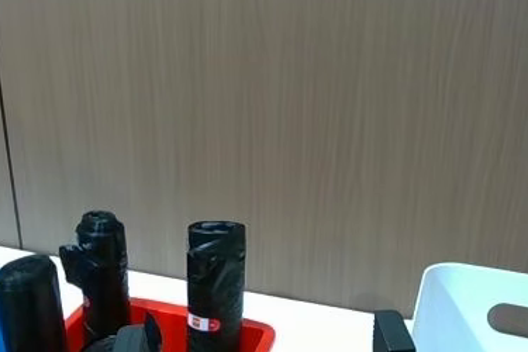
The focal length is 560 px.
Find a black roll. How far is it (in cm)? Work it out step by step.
Pixel: (214, 241)
Endpoints: (189, 321), (240, 321)
Size in pixels = 240 − 189 = 51 px
Real size ≈ 4.0 cm
Distance from the camera = focal length × real size ÷ size in pixels = 560 × 4.0 ÷ 51 = 43.9 cm
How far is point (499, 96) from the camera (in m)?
0.515
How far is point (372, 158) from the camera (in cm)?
56.9
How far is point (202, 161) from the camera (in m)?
0.629
